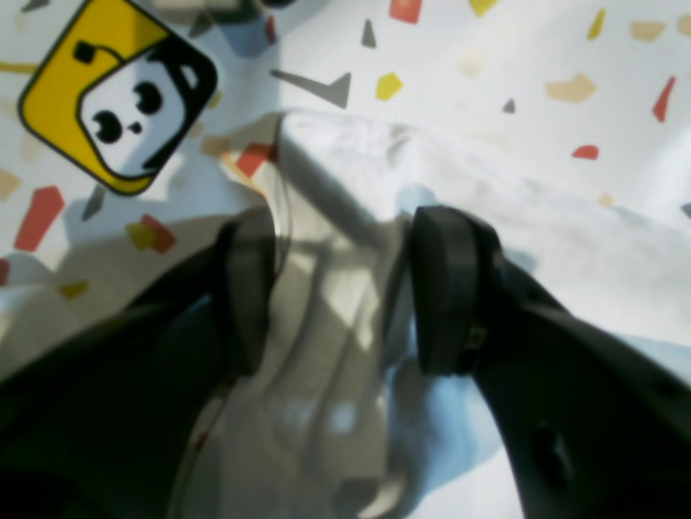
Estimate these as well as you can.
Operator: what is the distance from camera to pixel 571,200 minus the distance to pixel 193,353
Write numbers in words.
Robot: four centimetres
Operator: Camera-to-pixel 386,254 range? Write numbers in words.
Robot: eleven centimetres
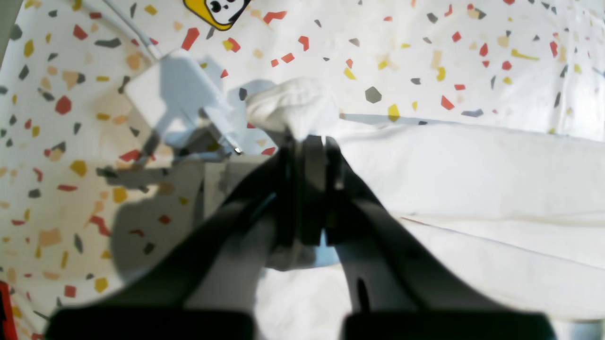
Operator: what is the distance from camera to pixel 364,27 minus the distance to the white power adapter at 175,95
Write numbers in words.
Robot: four centimetres
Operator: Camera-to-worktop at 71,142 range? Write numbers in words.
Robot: twenty centimetres
